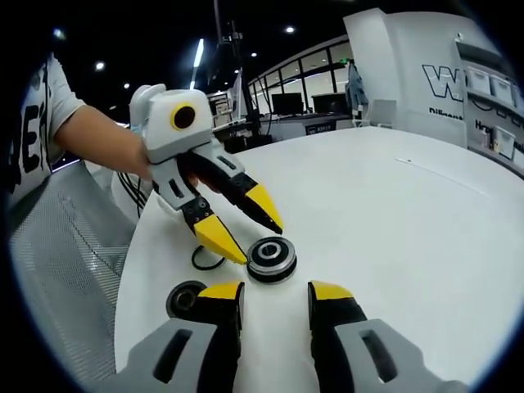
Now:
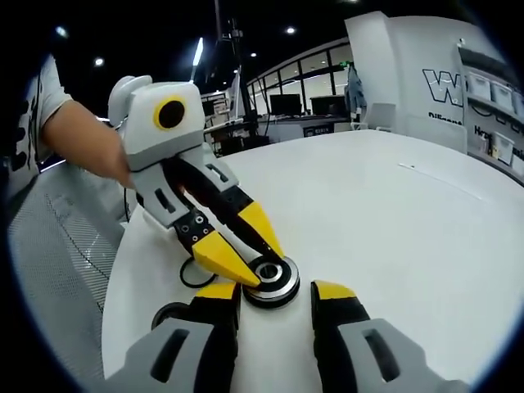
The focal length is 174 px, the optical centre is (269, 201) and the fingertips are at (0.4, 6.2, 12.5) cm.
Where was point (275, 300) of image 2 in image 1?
[274, 273]
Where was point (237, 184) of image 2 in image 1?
[243, 171]
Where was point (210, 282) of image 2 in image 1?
[218, 266]
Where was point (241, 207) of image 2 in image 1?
[248, 189]
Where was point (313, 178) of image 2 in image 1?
[313, 174]
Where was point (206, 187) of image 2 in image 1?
[218, 174]
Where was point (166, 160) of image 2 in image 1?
[180, 155]
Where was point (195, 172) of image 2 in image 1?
[207, 162]
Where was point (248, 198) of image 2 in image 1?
[253, 182]
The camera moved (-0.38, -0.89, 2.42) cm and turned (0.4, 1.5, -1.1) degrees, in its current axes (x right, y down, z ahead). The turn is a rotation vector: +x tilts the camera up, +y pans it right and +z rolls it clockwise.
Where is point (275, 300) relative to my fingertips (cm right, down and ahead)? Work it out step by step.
Same point in image 1: (274, 273)
Lens distortion: too large to triangulate
Depth by eye: about 10.2 cm
Right of the camera: about 0.4 cm
Down from the camera: about 6.6 cm
From the fingertips = (right, down, depth) - fingertips = (0.4, 6.6, 10.2) - (0.4, 6.2, 12.5) = (0.0, 0.4, -2.3) cm
Is that point where the fingertips would close? yes
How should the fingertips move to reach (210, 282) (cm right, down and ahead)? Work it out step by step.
Same point in image 1: (218, 266)
Lens distortion: too large to triangulate
Depth by eye: about 13.5 cm
Right of the camera: about -5.2 cm
Down from the camera: about 7.2 cm
From the fingertips = (right, down, depth) - fingertips = (-5.2, 7.2, 13.5) - (0.4, 6.2, 12.5) = (-5.6, 1.0, 1.0) cm
Is that point where the fingertips would close? no
